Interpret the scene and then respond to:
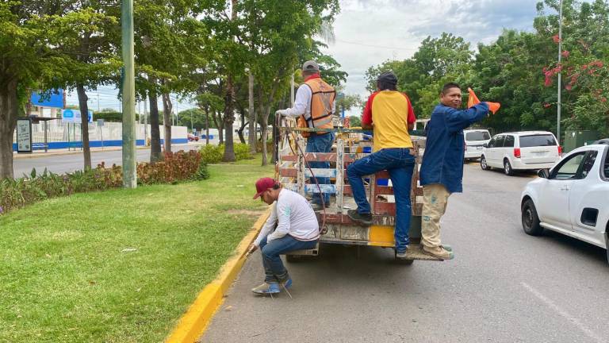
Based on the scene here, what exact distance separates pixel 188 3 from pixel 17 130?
72.7 ft

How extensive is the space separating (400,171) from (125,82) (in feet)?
28.1

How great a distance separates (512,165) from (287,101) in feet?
84.2

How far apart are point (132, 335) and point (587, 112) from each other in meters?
22.3

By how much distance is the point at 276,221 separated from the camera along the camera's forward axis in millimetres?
5168

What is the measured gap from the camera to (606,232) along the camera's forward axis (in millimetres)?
6125

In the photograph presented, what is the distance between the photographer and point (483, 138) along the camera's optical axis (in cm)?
2552

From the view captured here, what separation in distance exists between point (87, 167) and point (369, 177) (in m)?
9.86

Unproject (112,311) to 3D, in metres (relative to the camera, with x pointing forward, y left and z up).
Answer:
(4.29, 1.68, -1.23)

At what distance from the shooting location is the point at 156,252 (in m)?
6.27

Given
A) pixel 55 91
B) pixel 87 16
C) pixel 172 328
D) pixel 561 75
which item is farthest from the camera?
pixel 561 75

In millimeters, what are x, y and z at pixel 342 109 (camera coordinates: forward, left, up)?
(71188, -5477, 8935)

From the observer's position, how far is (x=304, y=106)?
19.5ft

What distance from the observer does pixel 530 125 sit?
27.7m

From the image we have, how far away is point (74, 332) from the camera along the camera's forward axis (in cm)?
387

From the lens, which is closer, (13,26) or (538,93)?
(13,26)

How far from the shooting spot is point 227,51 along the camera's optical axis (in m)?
20.2

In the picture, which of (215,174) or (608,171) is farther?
(215,174)

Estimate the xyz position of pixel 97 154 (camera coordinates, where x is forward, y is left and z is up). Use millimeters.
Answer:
(37781, 16001, 1316)

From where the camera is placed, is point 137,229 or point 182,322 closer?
point 182,322

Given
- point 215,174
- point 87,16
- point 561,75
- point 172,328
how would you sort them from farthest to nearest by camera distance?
1. point 561,75
2. point 215,174
3. point 87,16
4. point 172,328

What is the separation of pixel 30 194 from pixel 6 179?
2.33 feet

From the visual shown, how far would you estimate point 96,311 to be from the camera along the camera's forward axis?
4.28 meters
